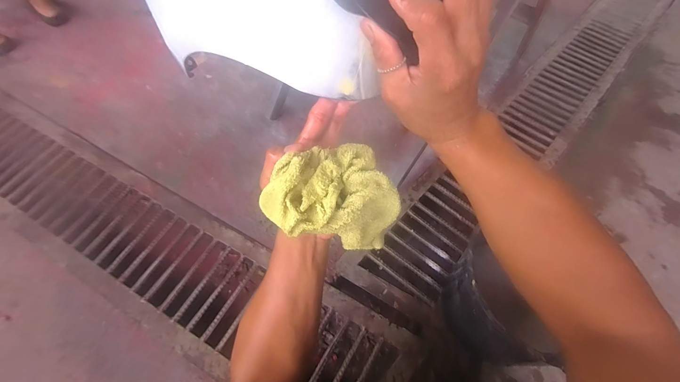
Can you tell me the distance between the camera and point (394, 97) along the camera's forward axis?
0.251 m

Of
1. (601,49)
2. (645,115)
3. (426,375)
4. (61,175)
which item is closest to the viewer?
(426,375)

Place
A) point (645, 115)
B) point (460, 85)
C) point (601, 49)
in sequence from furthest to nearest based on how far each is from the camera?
1. point (601, 49)
2. point (645, 115)
3. point (460, 85)

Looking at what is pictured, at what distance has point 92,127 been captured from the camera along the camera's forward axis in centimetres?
107.3

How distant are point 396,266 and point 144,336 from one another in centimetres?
76.0

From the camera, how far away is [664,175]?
1.015 m

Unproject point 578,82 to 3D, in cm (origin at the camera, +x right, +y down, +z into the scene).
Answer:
(104.9, -47.8, 130.9)

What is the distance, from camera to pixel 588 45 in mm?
1459

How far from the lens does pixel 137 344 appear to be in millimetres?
772

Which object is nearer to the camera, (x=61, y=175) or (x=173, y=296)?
(x=173, y=296)

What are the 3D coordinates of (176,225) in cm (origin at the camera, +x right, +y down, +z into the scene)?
(-50.3, 10.7, 91.5)

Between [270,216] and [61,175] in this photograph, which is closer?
[270,216]

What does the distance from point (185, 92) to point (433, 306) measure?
1186mm

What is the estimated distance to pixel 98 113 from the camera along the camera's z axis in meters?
1.109

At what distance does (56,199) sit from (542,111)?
180.5cm

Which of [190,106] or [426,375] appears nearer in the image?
[426,375]

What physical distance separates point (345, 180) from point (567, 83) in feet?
4.965

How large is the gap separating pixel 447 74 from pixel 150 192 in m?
1.016

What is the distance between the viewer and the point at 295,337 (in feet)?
1.113

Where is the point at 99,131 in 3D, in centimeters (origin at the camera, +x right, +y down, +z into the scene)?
(-86.5, -21.2, 106.7)

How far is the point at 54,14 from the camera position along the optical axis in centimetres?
138.1

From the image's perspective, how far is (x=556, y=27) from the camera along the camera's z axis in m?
1.497

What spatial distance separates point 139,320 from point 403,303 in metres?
0.712
